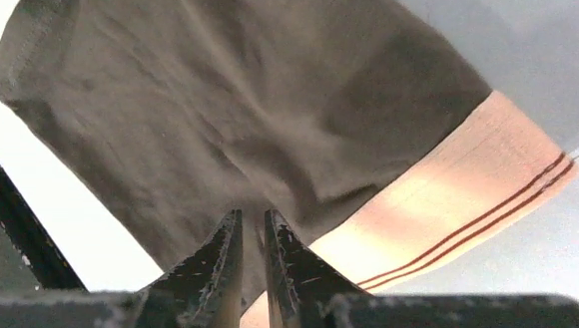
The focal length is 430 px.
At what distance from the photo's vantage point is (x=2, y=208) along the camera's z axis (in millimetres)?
274

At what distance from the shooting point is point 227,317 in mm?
72

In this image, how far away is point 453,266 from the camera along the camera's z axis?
6.86 inches

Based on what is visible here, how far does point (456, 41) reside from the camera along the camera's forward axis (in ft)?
0.50

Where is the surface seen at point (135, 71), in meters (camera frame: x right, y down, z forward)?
(-0.071, -0.043, 0.193)

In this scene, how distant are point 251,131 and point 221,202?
38 millimetres

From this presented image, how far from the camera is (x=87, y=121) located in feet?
0.69

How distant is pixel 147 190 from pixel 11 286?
170 mm

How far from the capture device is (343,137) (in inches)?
6.44

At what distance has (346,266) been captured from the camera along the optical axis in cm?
18.0

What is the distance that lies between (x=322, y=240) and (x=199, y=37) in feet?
0.32

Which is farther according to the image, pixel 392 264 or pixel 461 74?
pixel 392 264

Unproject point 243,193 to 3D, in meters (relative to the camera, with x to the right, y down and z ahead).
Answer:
(-0.021, 0.013, 0.187)

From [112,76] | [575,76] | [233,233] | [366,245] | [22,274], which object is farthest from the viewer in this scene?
[22,274]

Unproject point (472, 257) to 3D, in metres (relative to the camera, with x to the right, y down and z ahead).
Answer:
(0.070, 0.036, 0.171)

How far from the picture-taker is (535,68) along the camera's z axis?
14.7cm

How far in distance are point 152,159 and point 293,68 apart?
3.32 inches

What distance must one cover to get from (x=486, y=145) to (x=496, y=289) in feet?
0.20

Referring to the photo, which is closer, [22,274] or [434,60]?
[434,60]

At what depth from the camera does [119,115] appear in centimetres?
20.2

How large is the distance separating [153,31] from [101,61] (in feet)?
0.11

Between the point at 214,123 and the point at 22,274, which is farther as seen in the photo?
the point at 22,274

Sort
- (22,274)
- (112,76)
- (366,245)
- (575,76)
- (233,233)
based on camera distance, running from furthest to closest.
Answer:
(22,274)
(112,76)
(366,245)
(575,76)
(233,233)
